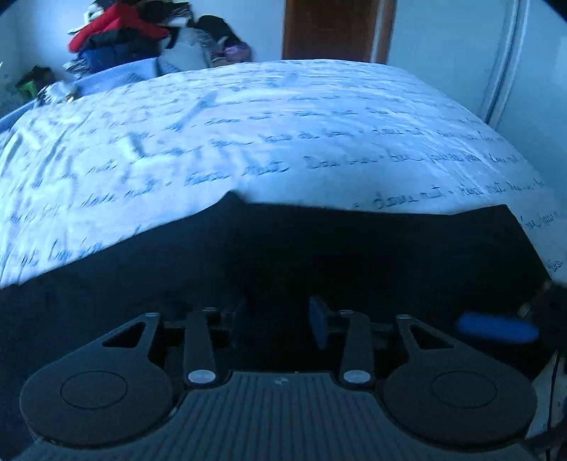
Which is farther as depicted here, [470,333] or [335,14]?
[335,14]

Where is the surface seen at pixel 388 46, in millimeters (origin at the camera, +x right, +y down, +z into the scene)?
(585, -1053, 1095)

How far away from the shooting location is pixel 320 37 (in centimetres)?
176.9

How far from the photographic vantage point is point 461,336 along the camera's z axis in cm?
14.6

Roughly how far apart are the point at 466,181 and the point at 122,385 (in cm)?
35.8

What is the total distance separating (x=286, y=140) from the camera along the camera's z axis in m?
0.299

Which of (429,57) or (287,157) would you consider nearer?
(287,157)

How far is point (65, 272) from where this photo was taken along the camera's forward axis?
170 millimetres

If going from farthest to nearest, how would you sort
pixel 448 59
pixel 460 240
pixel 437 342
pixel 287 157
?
pixel 448 59
pixel 287 157
pixel 460 240
pixel 437 342

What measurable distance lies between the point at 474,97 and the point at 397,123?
74.0 cm

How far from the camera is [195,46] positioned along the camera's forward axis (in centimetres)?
139.9

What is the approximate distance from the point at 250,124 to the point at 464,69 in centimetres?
97.3

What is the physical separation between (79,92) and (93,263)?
36.22 inches

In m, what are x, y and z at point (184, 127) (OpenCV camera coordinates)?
(-0.133, -0.150, 0.323)

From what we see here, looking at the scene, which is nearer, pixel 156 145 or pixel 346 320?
pixel 346 320

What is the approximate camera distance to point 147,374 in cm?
5.6

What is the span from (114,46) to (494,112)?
76.04 inches

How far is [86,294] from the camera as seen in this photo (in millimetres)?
159

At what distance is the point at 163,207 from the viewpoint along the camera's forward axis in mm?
222

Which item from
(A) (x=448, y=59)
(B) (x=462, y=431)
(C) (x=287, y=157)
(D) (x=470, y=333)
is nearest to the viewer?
(B) (x=462, y=431)

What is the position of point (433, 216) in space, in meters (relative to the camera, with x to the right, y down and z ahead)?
(0.141, -0.020, 0.219)

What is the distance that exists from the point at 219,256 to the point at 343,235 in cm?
9.4

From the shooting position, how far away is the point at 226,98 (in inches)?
15.31
